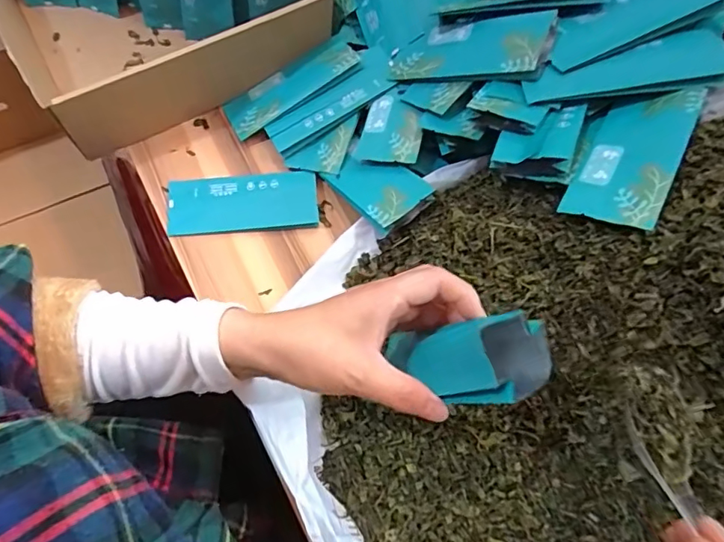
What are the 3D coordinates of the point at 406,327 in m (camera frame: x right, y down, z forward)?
(0.028, 0.037, 0.336)

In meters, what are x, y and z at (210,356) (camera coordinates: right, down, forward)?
(-0.089, 0.050, 0.284)

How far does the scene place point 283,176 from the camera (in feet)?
1.48

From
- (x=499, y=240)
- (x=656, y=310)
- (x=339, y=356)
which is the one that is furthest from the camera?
(x=499, y=240)

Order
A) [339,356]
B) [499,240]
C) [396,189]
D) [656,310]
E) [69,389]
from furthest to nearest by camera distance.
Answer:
1. [396,189]
2. [499,240]
3. [656,310]
4. [69,389]
5. [339,356]

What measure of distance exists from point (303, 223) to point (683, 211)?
27.4 centimetres

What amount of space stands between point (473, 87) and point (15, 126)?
0.66 metres

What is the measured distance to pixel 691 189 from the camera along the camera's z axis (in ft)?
1.12

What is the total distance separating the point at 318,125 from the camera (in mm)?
454

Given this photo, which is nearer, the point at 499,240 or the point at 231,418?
the point at 499,240

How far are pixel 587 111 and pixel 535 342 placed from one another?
22.6 centimetres

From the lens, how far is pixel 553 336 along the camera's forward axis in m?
0.35

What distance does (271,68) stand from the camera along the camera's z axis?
473 mm

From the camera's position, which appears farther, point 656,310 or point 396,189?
point 396,189

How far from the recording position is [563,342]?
35.1 centimetres

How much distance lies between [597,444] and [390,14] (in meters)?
0.41

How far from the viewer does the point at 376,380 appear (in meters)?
0.27

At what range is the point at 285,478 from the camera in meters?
0.33

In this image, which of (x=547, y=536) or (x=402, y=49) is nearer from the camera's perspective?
(x=547, y=536)

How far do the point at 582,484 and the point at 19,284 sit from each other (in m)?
0.38

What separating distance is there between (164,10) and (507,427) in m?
0.50

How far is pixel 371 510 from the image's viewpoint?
0.35 m

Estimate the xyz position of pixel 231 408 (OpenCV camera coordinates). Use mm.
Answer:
(-150, 156, 559)
